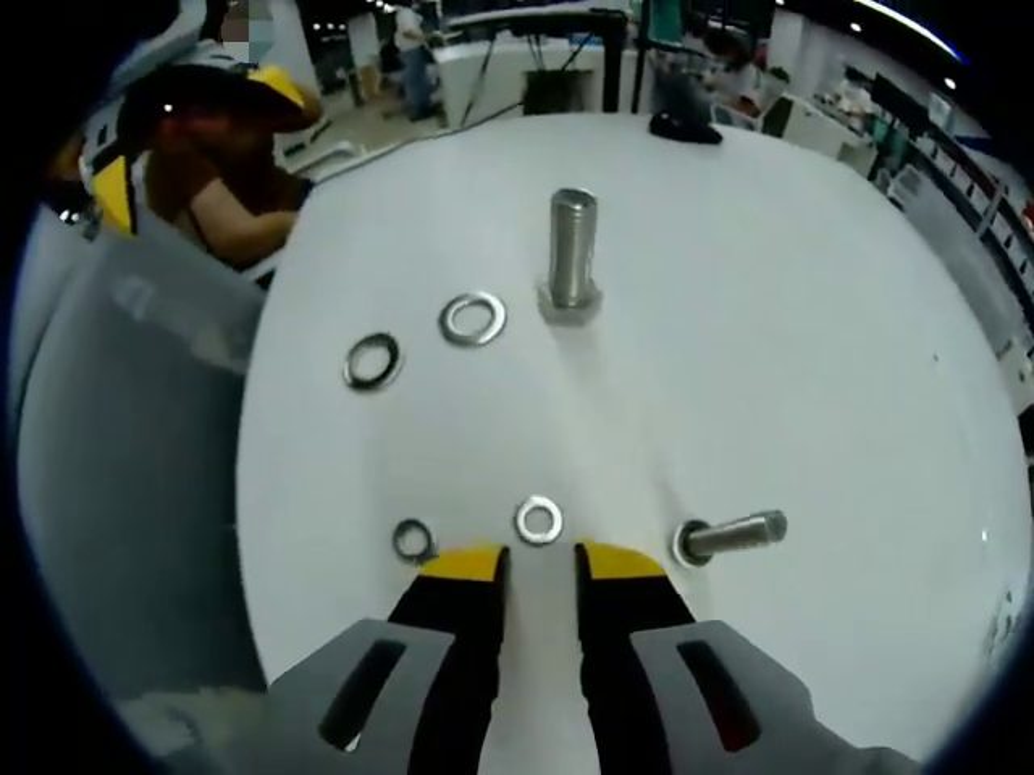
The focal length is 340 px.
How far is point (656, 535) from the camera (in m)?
0.122
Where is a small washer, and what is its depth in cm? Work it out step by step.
Position in the image: (537, 504)
Endpoints: (514, 520), (563, 520)
Apparent span = 563 - 514 = 49 px
Physical span ≈ 1.9 cm
Distance = focal length × physical span / apparent span = 340 × 1.9 / 49 = 13.2 cm
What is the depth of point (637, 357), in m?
0.161
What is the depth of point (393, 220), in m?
0.231
